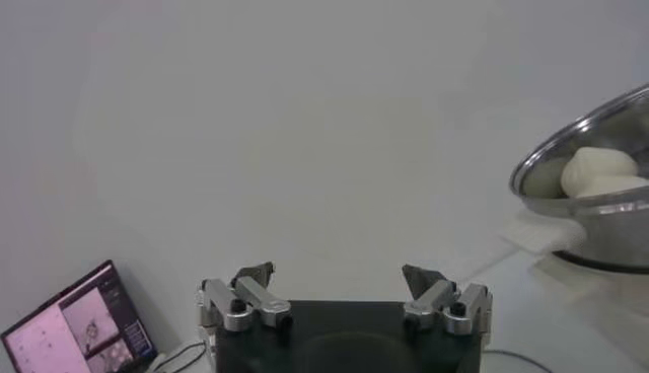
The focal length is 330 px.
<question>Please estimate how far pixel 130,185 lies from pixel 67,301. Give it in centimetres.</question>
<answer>29.2</answer>
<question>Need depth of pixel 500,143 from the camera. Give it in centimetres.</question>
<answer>64.1</answer>
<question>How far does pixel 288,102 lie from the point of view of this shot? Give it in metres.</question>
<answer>0.661</answer>
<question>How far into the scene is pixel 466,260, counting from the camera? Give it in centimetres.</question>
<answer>68.0</answer>
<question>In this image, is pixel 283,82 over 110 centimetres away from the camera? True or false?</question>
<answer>false</answer>
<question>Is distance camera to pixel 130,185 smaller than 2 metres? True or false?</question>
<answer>true</answer>
